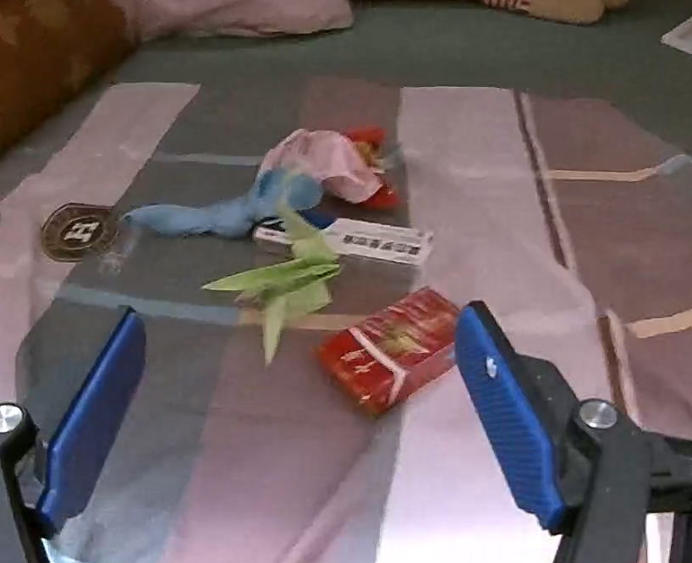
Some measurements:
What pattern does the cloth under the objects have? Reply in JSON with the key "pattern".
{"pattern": "wide stripes and blocks of grey, pink and brown, crossed by thinner lines"}
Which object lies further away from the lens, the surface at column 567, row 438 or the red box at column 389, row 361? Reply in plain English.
Of the surface at column 567, row 438 and the red box at column 389, row 361, the one farther from the camera is the red box at column 389, row 361.
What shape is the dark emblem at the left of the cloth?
It is round.
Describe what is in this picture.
Between the blue-padded jaws of a gripper, a few small items, including a red box, a green folded paper shape, a white box and some blue and pink objects, lie on a patterned cloth in muted colours.
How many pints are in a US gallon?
8 pints
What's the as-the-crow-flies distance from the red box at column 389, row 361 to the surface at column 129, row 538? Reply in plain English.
The vector from the red box at column 389, row 361 to the surface at column 129, row 538 has a length of 18.2 cm.
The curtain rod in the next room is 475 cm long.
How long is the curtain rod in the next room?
The curtain rod is 475 cm long.
